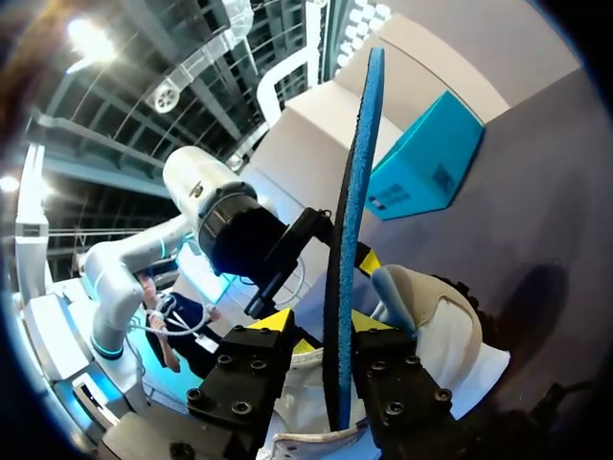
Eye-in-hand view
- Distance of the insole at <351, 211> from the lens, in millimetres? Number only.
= 74
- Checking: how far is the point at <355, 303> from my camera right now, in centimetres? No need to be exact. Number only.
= 40
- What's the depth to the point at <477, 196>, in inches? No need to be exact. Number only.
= 10
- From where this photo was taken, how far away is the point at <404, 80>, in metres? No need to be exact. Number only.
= 1.49
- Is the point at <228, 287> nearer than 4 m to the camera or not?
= yes
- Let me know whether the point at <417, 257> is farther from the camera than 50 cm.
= no
